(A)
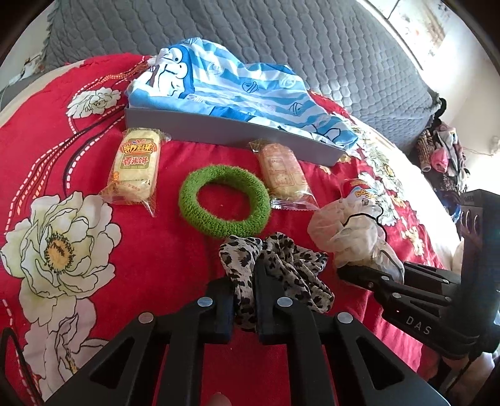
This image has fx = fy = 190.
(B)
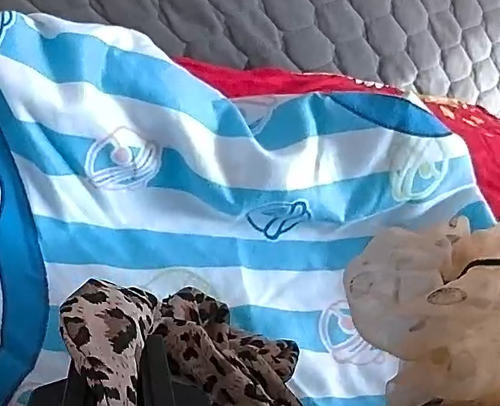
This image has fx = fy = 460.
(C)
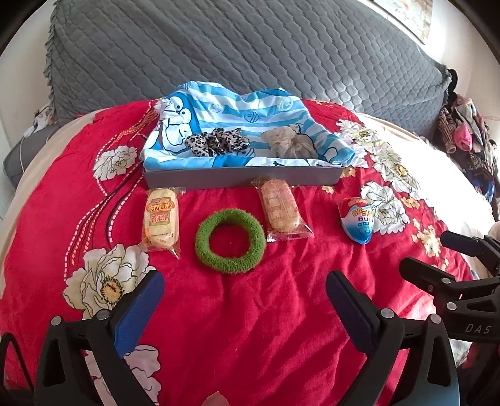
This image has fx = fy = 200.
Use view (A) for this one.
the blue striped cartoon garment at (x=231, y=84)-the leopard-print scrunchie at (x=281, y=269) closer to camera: The leopard-print scrunchie
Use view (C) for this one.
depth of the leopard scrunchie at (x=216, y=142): 29.5 cm
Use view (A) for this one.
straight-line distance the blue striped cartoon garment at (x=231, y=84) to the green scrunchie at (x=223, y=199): 29.3 cm
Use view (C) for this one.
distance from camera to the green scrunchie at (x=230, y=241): 22.2 cm
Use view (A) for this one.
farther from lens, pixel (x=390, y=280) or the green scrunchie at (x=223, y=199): The green scrunchie at (x=223, y=199)
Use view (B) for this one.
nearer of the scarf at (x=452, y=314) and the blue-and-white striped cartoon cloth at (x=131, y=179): The scarf
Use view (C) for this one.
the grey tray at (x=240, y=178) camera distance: 27.2 cm
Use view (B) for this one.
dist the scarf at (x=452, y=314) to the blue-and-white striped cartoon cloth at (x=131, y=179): 14.6 cm
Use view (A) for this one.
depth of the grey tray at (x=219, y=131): 20.5 cm
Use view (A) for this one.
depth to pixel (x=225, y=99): 28.8 cm
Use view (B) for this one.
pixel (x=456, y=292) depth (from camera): 12.5 cm
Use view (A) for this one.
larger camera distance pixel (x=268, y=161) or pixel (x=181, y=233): Pixel (x=268, y=161)
